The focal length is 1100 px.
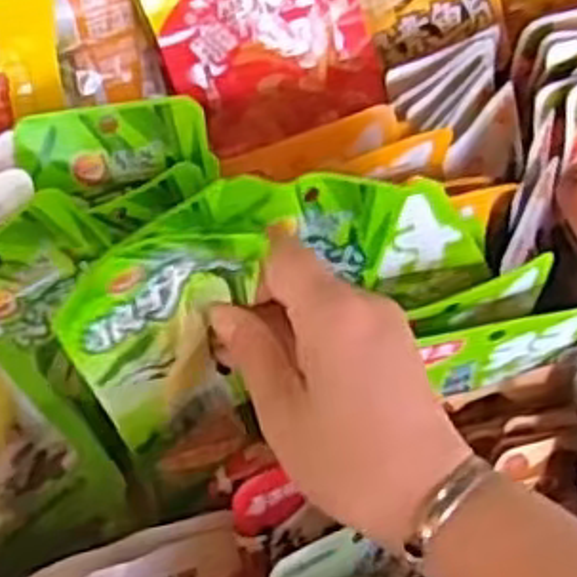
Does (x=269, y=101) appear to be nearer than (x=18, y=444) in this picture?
No

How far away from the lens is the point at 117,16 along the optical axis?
0.514m

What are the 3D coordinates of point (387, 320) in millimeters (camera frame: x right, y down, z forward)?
(33, 11, 375)

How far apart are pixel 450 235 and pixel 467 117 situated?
0.341 ft

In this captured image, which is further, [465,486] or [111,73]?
[111,73]

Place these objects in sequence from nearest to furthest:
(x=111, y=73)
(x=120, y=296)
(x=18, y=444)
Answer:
(x=120, y=296) → (x=18, y=444) → (x=111, y=73)

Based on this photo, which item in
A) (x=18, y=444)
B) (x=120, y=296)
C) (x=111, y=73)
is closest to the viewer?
(x=120, y=296)

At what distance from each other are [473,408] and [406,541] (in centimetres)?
14.9

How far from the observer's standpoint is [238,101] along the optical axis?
1.766 ft

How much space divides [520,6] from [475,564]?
34.2 centimetres

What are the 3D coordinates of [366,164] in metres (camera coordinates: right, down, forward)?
(0.033, -0.053, 0.480)

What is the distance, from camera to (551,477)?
0.458 m

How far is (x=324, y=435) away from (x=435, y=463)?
0.121 ft

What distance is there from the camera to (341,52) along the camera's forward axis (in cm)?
54.8

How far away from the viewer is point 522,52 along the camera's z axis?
1.810ft

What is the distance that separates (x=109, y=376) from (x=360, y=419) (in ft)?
0.298

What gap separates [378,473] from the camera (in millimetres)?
359

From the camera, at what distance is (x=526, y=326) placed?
443 mm

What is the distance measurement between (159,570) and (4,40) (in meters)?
0.217

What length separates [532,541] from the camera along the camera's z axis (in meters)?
0.337

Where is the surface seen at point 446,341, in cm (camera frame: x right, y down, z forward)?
(6.2, 2.1, 43.6)

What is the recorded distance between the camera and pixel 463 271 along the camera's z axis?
453 millimetres
